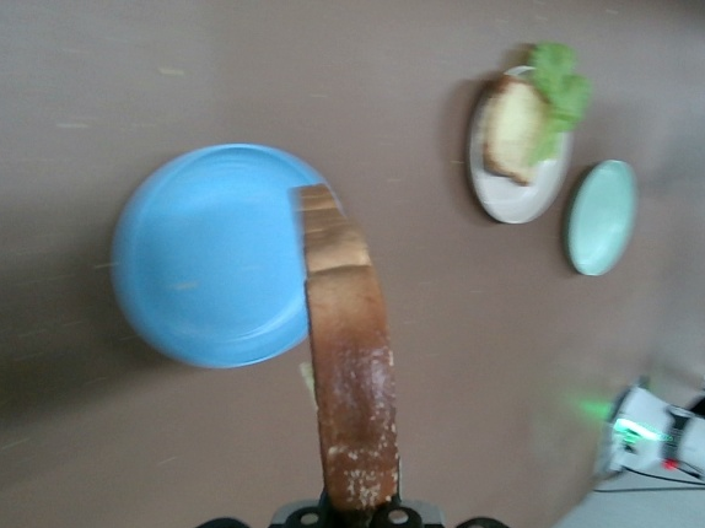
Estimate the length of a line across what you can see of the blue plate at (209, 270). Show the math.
Physical size: about 19.2 cm
Opposite edges: (201, 364), (227, 145)
Apparent size = sqrt((227 - 201)^2 + (364 - 145)^2) = 221 px
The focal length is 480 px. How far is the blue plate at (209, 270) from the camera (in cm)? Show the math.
Depth = focal length * physical size / apparent size = 480 * 19.2 / 221 = 41.7 cm
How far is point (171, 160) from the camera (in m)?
0.380
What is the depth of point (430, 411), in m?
0.689
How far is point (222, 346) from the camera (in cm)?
44.0
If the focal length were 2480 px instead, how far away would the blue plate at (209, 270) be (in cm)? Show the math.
Depth = focal length * physical size / apparent size = 2480 * 19.2 / 221 = 215.5 cm
